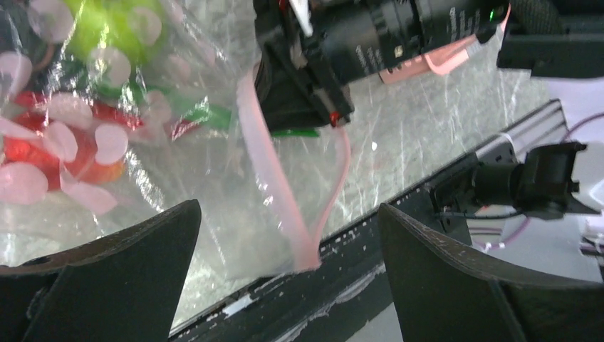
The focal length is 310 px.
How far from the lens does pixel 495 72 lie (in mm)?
507

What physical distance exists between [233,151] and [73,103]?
145 mm

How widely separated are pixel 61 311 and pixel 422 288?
0.093 m

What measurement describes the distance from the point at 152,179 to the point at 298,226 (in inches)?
7.14

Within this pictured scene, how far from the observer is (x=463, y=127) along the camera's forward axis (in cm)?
46.9

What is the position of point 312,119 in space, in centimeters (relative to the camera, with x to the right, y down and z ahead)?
(0.9, -4.5, 25.6)

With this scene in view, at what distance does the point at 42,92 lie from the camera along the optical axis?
0.185 m

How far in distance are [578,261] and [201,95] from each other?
764 millimetres

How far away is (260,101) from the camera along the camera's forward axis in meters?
0.235

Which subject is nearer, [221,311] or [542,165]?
[221,311]

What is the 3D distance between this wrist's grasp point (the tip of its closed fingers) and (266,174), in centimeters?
2.6

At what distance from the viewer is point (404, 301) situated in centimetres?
11.0

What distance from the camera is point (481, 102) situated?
49.0 centimetres

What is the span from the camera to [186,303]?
11.60 inches

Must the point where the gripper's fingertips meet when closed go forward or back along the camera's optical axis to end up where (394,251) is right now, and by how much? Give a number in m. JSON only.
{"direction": "back", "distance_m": 0.028}

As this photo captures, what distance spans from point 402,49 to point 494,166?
1.104ft

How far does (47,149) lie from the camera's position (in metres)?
0.189

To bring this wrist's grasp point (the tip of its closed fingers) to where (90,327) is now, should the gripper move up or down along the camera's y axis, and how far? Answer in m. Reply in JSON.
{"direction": "down", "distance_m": 0.019}

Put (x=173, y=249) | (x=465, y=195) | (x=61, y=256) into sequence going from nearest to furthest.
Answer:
1. (x=61, y=256)
2. (x=173, y=249)
3. (x=465, y=195)

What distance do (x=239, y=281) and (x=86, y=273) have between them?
26.3cm

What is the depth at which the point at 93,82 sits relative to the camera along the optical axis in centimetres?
19.8

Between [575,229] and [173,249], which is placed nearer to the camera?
[173,249]

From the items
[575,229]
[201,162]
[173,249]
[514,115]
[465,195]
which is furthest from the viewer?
[575,229]

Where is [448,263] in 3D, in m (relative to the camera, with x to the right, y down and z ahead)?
(0.038, 0.024, 0.079)

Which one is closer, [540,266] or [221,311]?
[221,311]

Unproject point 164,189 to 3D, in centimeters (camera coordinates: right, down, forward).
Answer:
(-12.8, 1.6, 28.7)

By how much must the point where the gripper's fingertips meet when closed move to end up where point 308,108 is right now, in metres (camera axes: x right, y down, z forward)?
(0.012, -0.068, 0.092)
